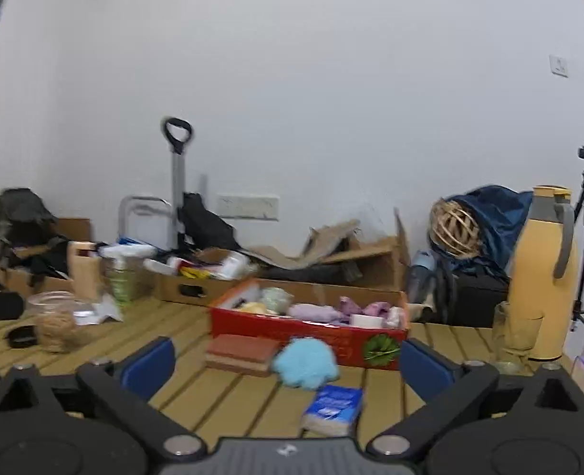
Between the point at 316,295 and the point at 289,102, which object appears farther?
the point at 289,102

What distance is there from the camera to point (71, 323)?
1.700ft

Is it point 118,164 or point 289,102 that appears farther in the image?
point 118,164

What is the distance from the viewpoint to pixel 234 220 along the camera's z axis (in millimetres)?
1427

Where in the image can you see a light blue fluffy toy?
(307, 363)

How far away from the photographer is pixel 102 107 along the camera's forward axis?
1.523 m

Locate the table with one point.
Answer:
(240, 395)

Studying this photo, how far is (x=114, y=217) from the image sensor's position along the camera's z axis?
1.567 metres

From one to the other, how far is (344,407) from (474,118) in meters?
1.202

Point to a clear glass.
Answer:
(514, 338)

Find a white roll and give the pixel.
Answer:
(367, 320)

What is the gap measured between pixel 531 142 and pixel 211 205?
132.0cm

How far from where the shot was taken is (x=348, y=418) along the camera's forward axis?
0.353 meters

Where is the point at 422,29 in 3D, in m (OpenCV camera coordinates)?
(0.515, -0.831, 1.169)

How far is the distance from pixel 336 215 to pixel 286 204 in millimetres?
200

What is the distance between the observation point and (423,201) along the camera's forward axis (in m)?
1.241

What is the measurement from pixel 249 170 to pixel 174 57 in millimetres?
672

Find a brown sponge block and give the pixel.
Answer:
(243, 353)

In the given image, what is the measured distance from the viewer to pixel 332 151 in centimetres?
130.8

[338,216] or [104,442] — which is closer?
[104,442]

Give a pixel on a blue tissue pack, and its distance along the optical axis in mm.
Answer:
[333,409], 368 mm

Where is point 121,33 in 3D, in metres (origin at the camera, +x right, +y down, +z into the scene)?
(-0.868, -1.068, 1.460)

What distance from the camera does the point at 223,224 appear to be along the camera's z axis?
1.243 metres
